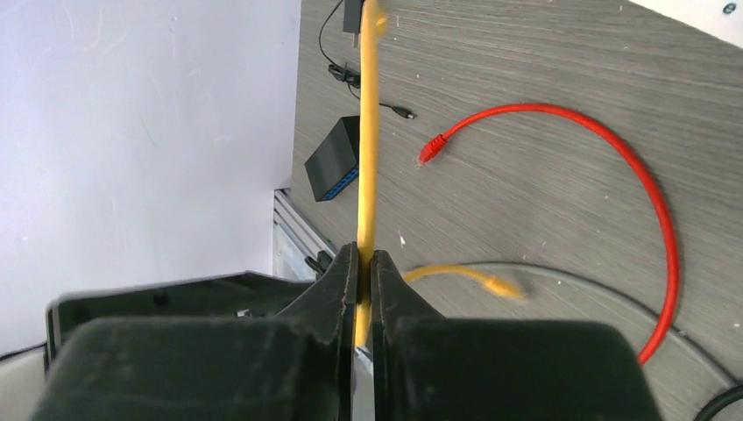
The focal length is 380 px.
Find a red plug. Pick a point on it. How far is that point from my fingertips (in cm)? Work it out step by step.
Where the fingertips would meet: at (365, 254), depth: about 14.9 cm
Red plug: at (435, 145), depth: about 36.9 cm
Ahead = object depth - fingertip depth = 36.9 - 14.9 = 22.0 cm
Right of the fingertips: about 6.3 cm
Down from the fingertips: about -8.2 cm
Total distance = sqrt(ahead^2 + right^2 + down^2) = sqrt(22.0^2 + 6.3^2 + (-8.2)^2) = 24.3 cm
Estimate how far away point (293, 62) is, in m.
0.682
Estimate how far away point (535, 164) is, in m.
0.301
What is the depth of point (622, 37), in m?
0.237
